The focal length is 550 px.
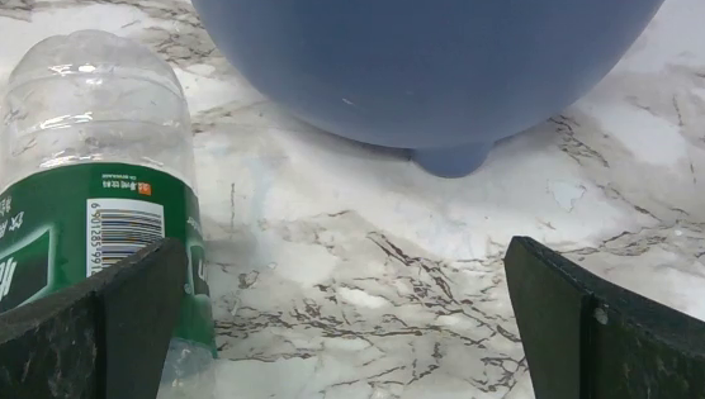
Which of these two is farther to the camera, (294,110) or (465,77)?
(294,110)

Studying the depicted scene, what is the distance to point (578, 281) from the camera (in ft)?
0.346

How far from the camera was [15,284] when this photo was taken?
149mm

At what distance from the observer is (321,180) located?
23.7 centimetres

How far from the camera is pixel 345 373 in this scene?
0.196 m

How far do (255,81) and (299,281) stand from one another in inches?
3.14

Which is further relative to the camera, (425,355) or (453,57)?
(425,355)

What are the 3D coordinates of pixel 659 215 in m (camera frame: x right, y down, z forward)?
(0.131, 0.007, 0.230)

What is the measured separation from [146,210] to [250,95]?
109mm

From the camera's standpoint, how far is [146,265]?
0.413ft

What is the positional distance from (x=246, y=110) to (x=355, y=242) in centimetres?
8.5

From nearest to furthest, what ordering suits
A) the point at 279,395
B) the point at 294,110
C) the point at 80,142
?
the point at 80,142 → the point at 279,395 → the point at 294,110

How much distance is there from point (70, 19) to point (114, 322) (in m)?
0.235

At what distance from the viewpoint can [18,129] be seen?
175mm

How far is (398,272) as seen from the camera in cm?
21.6

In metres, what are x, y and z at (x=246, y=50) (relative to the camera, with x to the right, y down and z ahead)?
(-0.039, -0.055, 0.200)

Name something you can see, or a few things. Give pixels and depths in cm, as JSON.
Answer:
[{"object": "green-labelled bottle", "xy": [98, 202], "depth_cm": 16.0}]

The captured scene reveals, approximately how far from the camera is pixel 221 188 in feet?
0.770
